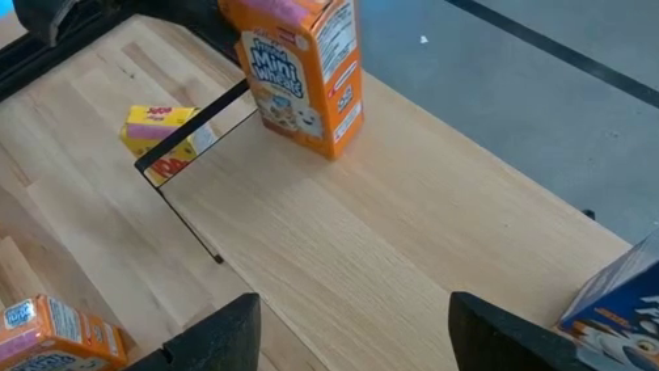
Prompt: Turn this picture through a half turn: is the blue cereal box at [647, 313] then on the left or right of it?
Response: left

Prompt: Suppose a toy car drives from the blue cereal box at [647, 313] straight to the photo's right side. Does it have to cross the middle of the photo?
Response: no

